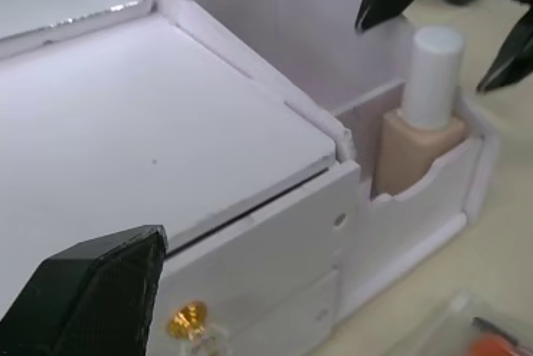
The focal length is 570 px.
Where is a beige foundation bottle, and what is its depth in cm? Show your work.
Location: (421, 121)
Edge pixels: (416, 180), (438, 27)
Apparent size = sqrt((438 - 416)**2 + (180 - 27)**2) = 155 px
Actual size ~ 7.4 cm
Distance from the camera = focal length * actual size / apparent size = 570 * 7.4 / 155 = 27.2 cm
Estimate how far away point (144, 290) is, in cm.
9.1
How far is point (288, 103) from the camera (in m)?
0.21
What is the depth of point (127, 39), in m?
0.24
